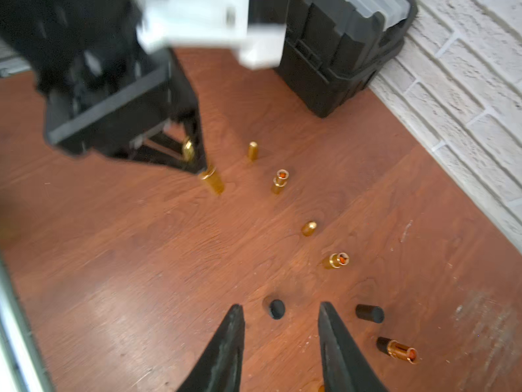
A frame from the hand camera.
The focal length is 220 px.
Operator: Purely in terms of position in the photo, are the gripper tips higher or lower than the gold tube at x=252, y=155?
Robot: Lower.
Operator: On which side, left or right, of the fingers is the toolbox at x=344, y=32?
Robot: Right.
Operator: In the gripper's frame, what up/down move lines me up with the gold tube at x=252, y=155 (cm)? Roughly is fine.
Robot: 3 cm down.
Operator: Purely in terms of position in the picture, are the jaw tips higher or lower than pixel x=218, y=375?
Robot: Higher.
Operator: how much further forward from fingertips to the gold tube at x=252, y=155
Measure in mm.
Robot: 316 mm.
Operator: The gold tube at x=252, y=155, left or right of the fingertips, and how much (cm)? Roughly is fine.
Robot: 6 cm left.
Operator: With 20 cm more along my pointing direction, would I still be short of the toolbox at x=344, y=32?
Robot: Yes.
